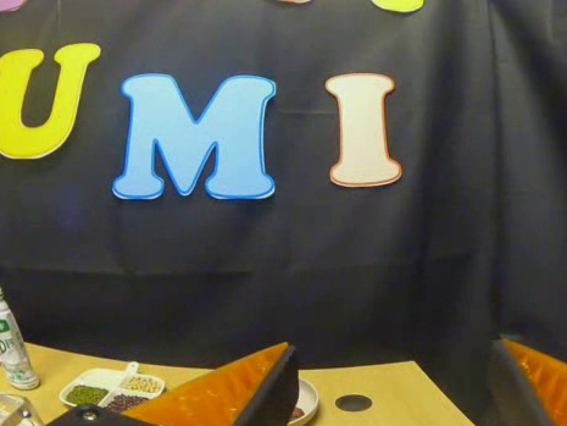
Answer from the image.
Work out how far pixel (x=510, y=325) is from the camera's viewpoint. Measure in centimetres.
Depth: 75.9 cm.

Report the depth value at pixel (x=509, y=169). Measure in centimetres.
80.7 cm from the camera.

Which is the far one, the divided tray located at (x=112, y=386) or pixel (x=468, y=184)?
Pixel (x=468, y=184) is deeper.

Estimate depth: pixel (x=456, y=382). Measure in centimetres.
Its depth is about 81.0 cm.

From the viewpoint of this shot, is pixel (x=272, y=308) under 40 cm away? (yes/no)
no

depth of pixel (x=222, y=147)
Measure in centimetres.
Approximately 84.4 cm.

